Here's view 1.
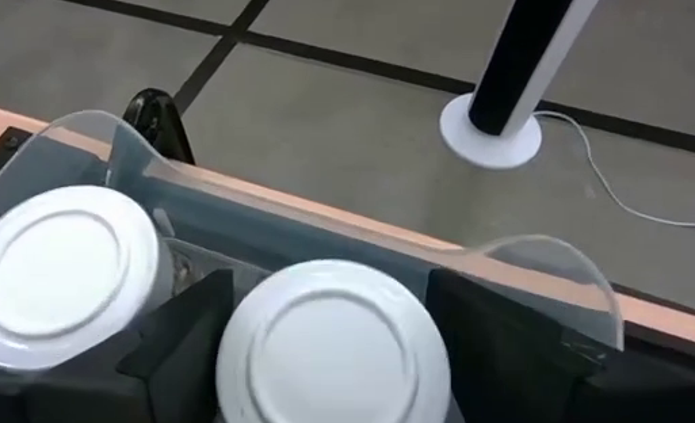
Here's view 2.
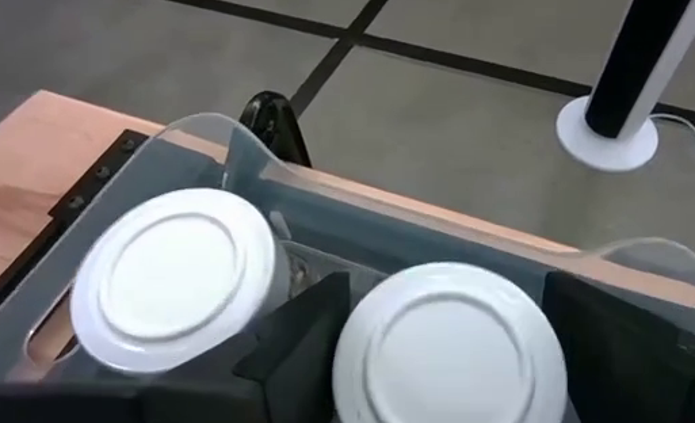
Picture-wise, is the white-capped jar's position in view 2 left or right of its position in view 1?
Right.
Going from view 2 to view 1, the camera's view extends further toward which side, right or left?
Right.
